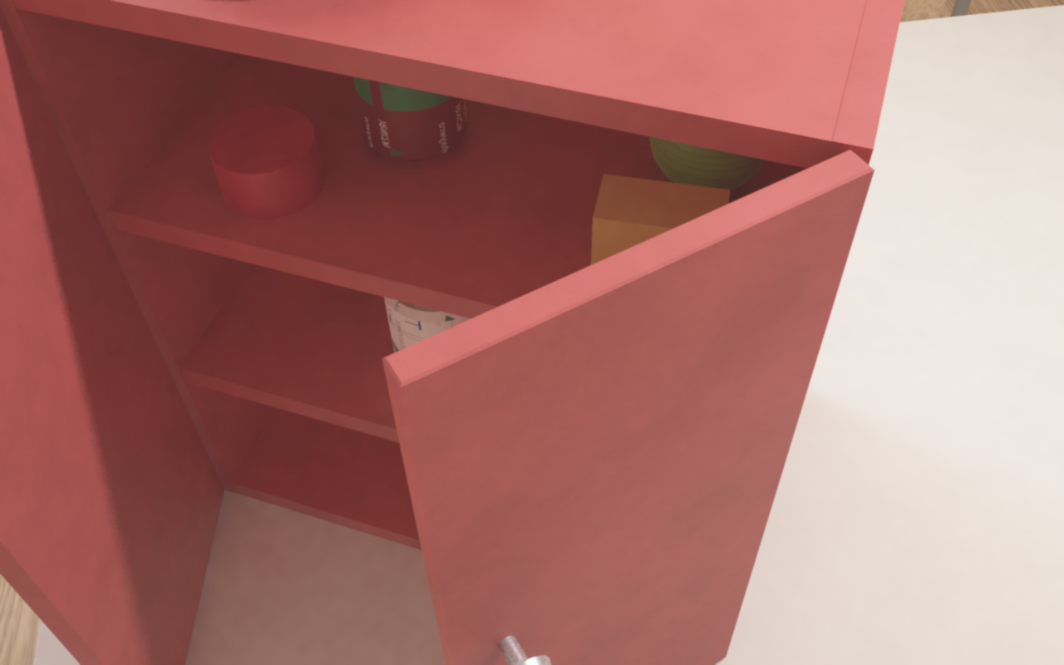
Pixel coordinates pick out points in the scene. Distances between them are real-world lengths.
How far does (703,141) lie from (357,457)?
509mm

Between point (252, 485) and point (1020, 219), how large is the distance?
77.5 centimetres

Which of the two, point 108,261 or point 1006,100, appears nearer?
point 108,261

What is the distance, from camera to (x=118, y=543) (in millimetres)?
644

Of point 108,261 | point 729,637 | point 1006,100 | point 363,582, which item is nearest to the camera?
point 108,261

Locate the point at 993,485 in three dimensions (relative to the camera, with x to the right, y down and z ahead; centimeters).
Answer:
(37.3, 12.4, 84.5)

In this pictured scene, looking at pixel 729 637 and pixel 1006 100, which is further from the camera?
pixel 1006 100

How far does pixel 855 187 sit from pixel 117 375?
458 millimetres

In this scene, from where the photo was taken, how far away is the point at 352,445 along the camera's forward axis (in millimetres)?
864

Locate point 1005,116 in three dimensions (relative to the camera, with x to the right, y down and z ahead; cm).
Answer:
(51.8, -23.6, 114.3)

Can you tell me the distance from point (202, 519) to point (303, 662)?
13.5cm

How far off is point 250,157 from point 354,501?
336 mm

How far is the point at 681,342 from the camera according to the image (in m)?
0.413

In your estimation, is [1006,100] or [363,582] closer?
[363,582]

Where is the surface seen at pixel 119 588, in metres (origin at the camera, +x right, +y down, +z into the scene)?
(-0.254, 0.158, 0.645)

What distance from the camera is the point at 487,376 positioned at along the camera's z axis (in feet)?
1.178

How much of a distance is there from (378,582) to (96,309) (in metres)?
0.310

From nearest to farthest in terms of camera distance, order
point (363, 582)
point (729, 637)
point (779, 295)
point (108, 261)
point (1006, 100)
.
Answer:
point (779, 295), point (108, 261), point (729, 637), point (363, 582), point (1006, 100)

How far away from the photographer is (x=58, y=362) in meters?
0.567

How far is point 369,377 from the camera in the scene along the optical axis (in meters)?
0.719

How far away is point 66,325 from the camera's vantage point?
0.576 m

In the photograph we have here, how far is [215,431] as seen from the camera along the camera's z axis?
31.48 inches

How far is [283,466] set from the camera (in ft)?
2.793
